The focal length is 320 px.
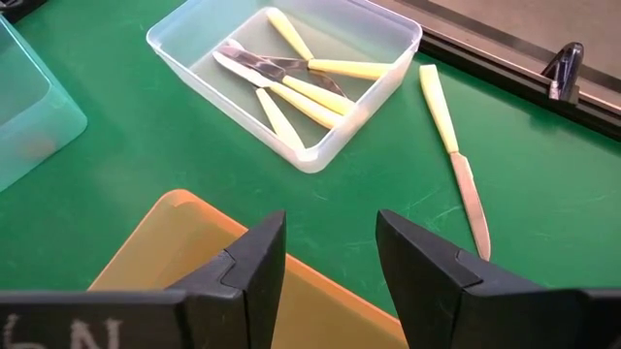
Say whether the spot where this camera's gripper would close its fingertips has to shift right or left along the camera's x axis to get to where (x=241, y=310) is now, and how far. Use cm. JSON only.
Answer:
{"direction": "left", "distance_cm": 2.2}

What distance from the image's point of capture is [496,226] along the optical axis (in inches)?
11.27

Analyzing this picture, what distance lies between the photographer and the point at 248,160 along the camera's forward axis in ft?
1.133

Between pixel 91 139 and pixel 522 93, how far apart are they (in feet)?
1.629

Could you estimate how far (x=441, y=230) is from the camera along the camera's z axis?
29.0cm

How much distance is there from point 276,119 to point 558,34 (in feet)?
5.620

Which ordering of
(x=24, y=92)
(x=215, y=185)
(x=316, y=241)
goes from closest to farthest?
(x=316, y=241), (x=215, y=185), (x=24, y=92)

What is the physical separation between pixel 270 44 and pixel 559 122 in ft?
1.120

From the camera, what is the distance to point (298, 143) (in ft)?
1.086

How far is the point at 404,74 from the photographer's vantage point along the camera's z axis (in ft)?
1.115

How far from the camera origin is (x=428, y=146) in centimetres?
32.7

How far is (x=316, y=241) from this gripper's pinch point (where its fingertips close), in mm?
196

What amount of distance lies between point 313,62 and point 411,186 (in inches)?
7.31

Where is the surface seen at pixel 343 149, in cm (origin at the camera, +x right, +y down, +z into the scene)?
(3.7, -2.7, 33.7)

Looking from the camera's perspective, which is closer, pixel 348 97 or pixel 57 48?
pixel 348 97

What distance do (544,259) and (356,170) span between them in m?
0.182

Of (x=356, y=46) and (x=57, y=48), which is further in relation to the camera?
(x=57, y=48)

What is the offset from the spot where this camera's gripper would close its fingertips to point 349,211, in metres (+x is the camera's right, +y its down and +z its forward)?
(0.029, 0.017, 0.199)

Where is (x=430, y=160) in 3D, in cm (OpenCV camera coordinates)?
(12.3, -1.5, 32.0)

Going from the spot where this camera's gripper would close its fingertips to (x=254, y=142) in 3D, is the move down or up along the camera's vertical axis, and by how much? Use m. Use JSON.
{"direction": "up", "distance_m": 0.054}

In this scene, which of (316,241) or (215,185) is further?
(215,185)

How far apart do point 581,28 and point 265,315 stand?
6.525 ft

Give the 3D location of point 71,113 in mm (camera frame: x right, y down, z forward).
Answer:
(-276, -71, 364)

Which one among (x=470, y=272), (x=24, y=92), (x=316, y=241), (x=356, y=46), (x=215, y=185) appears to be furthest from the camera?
(x=24, y=92)

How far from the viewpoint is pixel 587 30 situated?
1.430 meters

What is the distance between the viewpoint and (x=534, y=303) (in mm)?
46

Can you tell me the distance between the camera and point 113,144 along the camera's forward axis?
376 mm
